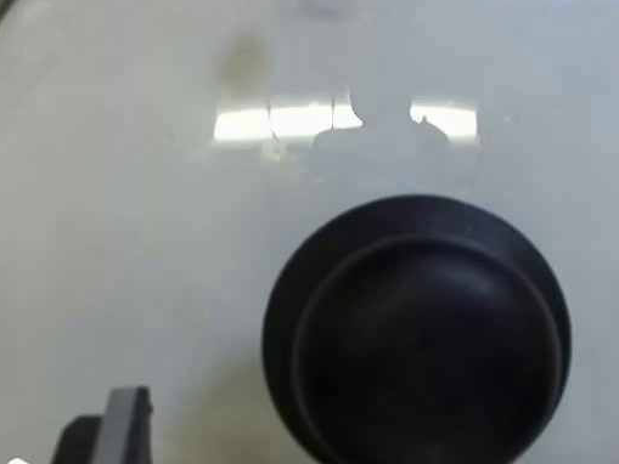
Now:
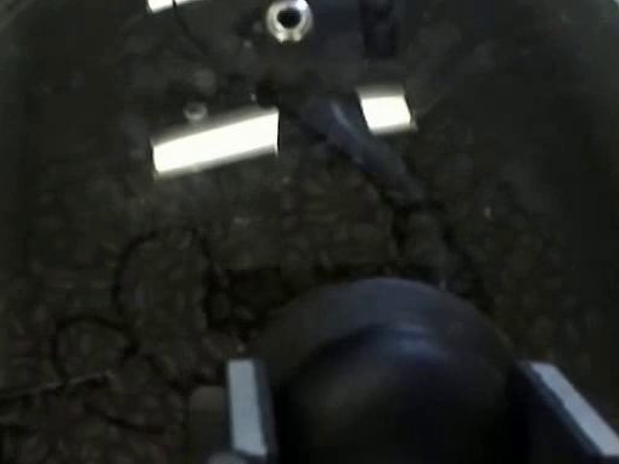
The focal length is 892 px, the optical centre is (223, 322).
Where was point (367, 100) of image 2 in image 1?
out of view
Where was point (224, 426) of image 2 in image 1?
on the gripper
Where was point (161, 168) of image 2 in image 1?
out of view
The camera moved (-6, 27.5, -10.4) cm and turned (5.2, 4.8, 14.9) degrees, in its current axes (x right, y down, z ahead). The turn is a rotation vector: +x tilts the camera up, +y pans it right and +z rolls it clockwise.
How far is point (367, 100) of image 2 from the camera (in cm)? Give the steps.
Match in image 1: out of view, so can't triangulate
Estimated depth ≈ 21.7 cm
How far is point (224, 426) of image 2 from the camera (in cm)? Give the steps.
Match in image 1: it moves with the camera, so can't triangulate
Estimated depth ≈ 14.7 cm
